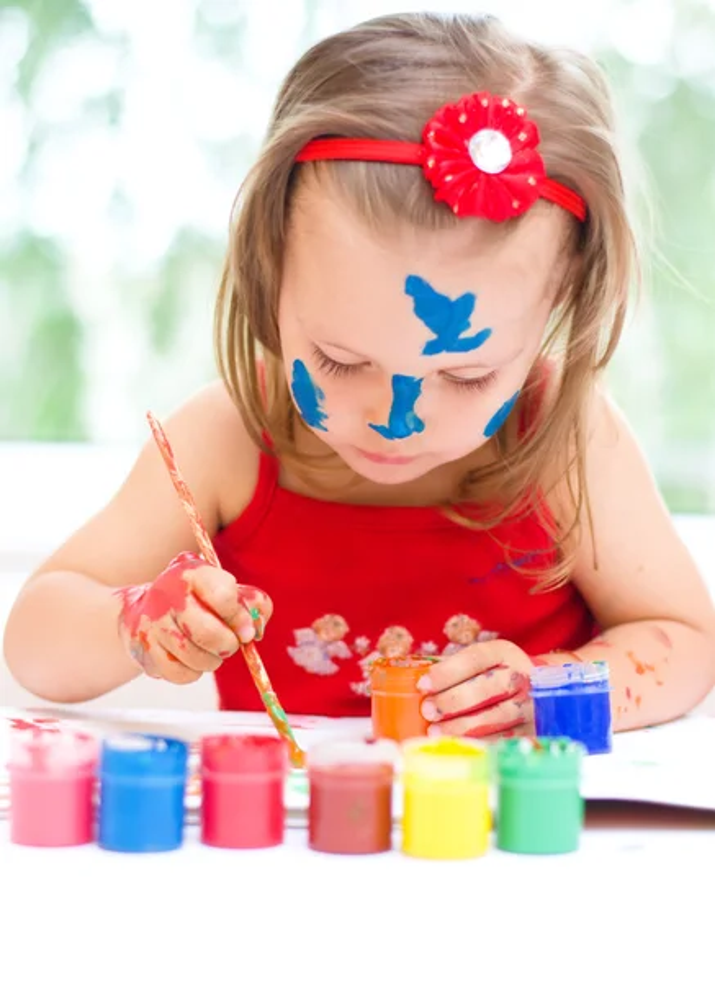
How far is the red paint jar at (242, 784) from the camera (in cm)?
94.0
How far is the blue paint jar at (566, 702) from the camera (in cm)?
108.6
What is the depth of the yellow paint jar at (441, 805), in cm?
93.2
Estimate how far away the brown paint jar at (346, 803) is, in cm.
93.8
